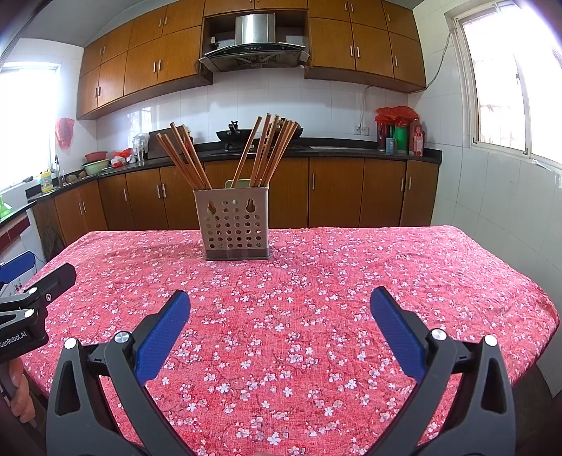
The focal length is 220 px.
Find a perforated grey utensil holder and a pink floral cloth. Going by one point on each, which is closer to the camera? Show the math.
Perforated grey utensil holder: at (233, 217), depth ≈ 38.1 cm
Pink floral cloth: at (280, 363), depth ≈ 20.7 cm
Depths: 20.7 < 38.1
Answer: pink floral cloth
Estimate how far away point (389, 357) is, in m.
0.197
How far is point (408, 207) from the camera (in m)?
1.613
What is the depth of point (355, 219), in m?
1.658
